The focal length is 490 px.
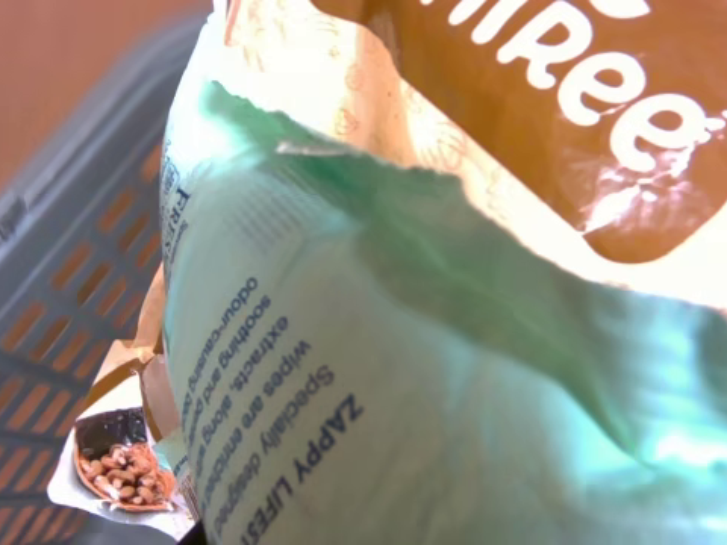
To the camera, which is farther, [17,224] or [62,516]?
[62,516]

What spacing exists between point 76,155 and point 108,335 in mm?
126

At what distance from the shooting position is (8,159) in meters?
0.339

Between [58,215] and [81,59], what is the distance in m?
0.219

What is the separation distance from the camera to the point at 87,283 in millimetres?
253

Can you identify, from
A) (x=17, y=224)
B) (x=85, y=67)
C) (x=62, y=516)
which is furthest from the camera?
(x=85, y=67)

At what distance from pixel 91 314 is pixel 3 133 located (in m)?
0.169

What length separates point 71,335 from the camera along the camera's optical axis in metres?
0.260

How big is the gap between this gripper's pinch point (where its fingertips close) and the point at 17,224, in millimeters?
181

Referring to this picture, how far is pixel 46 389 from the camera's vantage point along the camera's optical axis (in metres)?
0.260

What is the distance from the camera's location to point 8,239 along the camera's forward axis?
0.195m

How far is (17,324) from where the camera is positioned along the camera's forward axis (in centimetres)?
22.0

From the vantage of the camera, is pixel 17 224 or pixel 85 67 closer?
pixel 17 224

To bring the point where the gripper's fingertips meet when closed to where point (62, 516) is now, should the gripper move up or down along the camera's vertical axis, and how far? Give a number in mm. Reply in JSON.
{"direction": "down", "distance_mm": 141}

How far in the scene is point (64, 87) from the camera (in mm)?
356

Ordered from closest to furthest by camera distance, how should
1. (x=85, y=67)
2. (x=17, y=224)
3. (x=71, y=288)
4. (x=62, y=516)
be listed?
(x=17, y=224) → (x=71, y=288) → (x=62, y=516) → (x=85, y=67)

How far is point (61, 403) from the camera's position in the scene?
27.8cm

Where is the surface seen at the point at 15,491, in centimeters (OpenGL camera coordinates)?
(-20.6, -13.0, -27.2)

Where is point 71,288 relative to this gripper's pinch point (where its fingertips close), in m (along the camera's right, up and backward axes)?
(-0.143, 0.026, -0.149)

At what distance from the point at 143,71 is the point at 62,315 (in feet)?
0.434

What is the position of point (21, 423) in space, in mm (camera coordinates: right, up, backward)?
(-188, -83, -253)

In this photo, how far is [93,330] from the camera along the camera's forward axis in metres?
0.277

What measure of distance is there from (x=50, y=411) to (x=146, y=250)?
0.109 m

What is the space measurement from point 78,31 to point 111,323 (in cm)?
23.5

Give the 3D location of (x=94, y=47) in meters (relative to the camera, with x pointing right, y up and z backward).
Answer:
(-0.212, 0.178, -0.368)

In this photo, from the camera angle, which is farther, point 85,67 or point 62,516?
point 85,67
